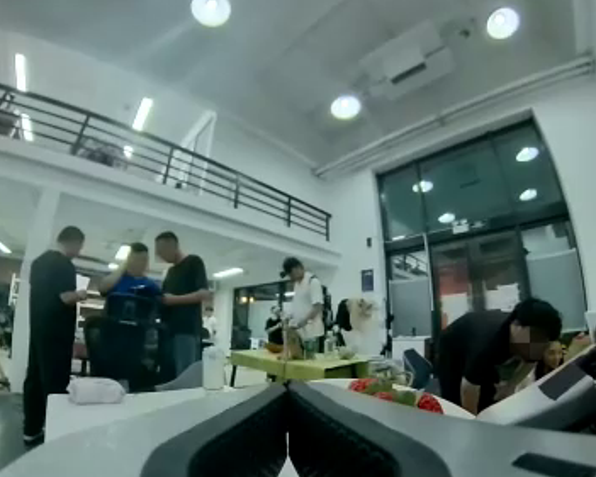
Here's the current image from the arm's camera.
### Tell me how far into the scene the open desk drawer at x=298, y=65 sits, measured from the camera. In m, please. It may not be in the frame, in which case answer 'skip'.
skip

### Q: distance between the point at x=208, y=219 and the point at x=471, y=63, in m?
5.46 metres

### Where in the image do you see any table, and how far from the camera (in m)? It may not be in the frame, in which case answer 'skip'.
x=94, y=413, 0.50 metres

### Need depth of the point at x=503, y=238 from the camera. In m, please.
4.00 metres

